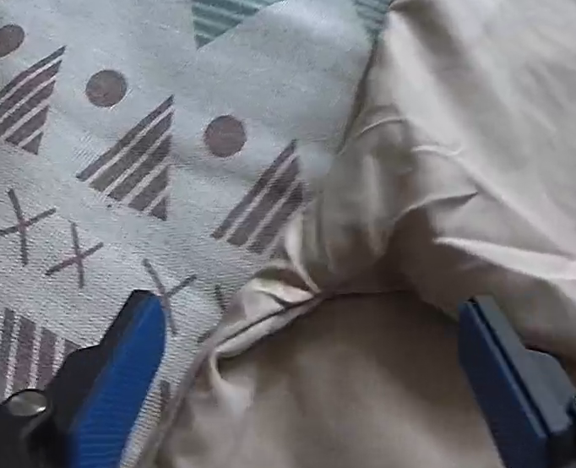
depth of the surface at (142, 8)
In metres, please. 0.182 m.
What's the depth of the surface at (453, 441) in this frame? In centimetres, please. 12.6 cm.
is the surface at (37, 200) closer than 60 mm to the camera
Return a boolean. False
